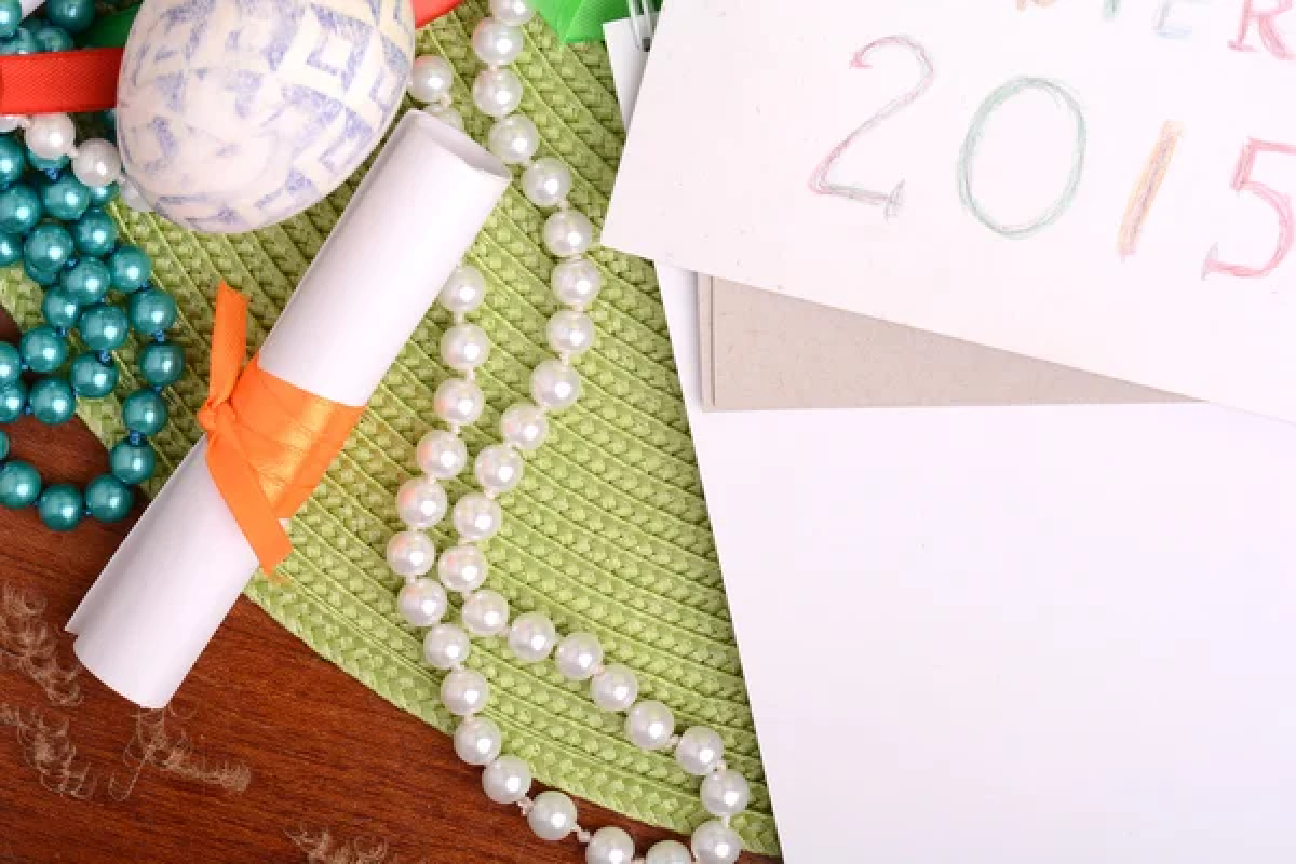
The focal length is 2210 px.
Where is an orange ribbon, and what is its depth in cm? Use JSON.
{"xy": [264, 435], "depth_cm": 42.3}
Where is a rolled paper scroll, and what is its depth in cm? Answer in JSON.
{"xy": [305, 357], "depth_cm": 41.9}
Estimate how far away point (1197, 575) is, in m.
0.437
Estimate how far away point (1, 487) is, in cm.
44.5
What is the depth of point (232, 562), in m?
0.428
